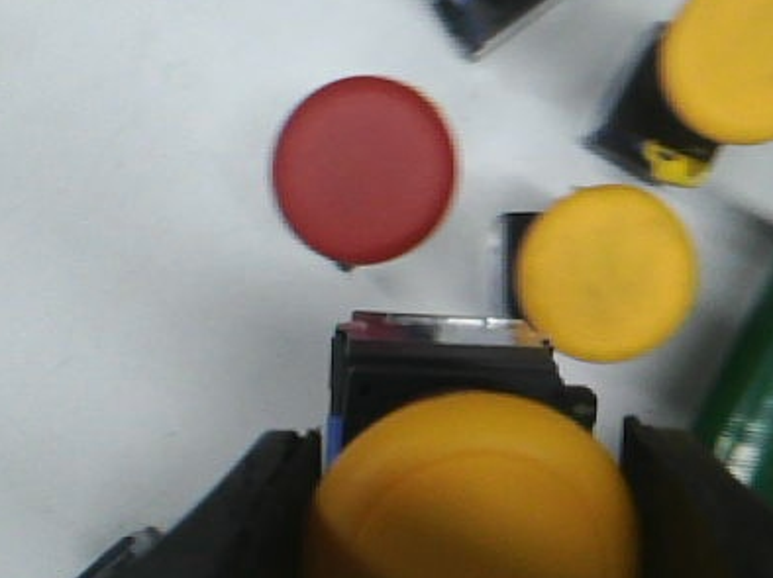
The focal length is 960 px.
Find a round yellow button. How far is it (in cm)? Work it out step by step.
Location: (471, 541)
Edges: (305, 562), (636, 562)
Span in the image = 636 - 305 = 331 px
True span: about 3.7 cm
Distance from the camera = focal length * true span / span in the image = 960 * 3.7 / 331 = 10.7 cm
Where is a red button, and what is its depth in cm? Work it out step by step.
Location: (361, 155)
Edges: (363, 77), (363, 263)
Span in the image = 263 - 77 = 186 px
True span: about 3.7 cm
Distance from the camera = focal length * true span / span in the image = 960 * 3.7 / 186 = 19.1 cm
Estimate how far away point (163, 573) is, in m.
0.08
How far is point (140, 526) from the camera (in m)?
0.26
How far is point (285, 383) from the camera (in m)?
0.27
